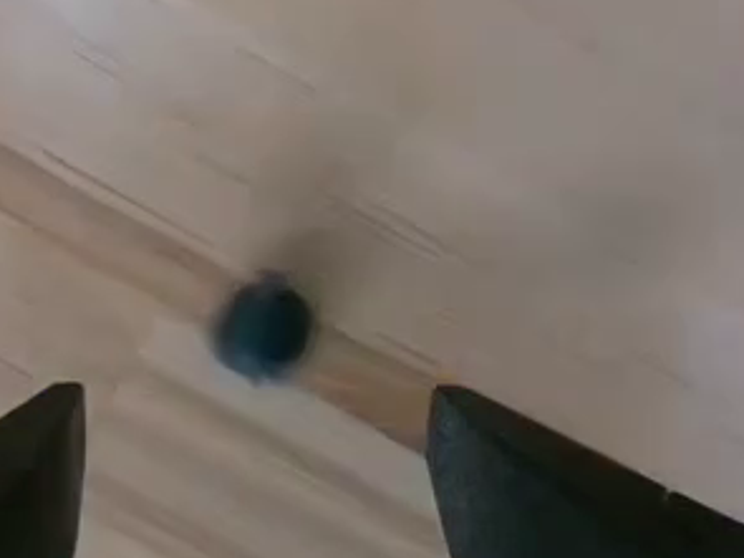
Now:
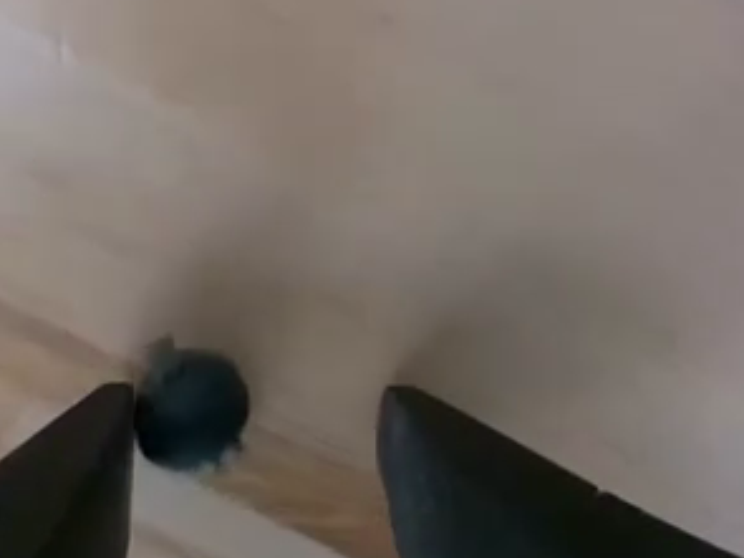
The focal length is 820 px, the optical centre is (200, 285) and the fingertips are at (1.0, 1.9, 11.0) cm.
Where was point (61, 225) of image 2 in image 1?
[194, 159]
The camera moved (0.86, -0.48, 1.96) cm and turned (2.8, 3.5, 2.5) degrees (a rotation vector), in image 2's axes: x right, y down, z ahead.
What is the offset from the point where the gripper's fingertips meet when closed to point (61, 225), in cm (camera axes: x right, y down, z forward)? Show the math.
Match in image 1: (194, 159)
Lens distortion: small
Corrected for the turn = (194, 159) rotated by (-2.8, -3.5, -2.5) degrees = (139, 201)
Shift in x = 139 - 61 = 78 px
Pixels from centre = 139 - 200 = -61 px
Depth = (focal length * move right - pixels from centre * move ahead) / shift = (820 * 0.86 - (-61) * 1.96) / 78 = (705.2 - (-119.56)) / 78 = 824.76 / 78 = 10.6 cm
Right of the camera = (x - centre x) * depth / focal length = (61 - 200) * 10.6 / 820 = -1.8 cm
Down from the camera = (y - centre y) * depth / focal length = (225 - 285) * 10.6 / 820 = -0.8 cm
Offset = (right, down, depth) - fingertips = (-1.8, -0.8, 10.6) - (1.0, 1.9, 11.0) = (-2.8, -2.7, -0.4) cm
If I closed now, would that point be between the fingertips? no
